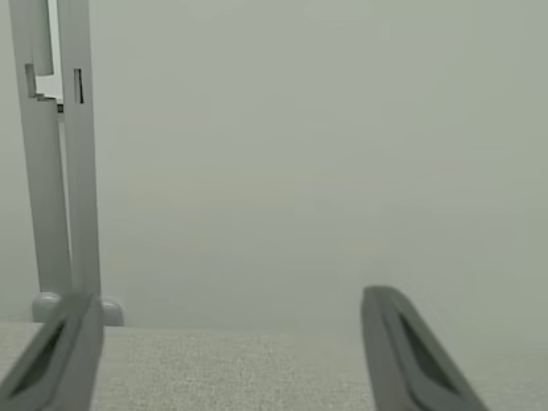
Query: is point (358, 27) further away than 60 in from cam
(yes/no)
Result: no
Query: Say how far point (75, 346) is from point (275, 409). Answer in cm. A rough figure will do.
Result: 29 cm
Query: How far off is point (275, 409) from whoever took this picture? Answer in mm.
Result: 360 mm
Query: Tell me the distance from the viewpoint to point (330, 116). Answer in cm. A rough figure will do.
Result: 70 cm
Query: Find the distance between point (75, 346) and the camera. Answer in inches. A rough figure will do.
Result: 4 in
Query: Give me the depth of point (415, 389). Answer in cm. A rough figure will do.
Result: 9 cm
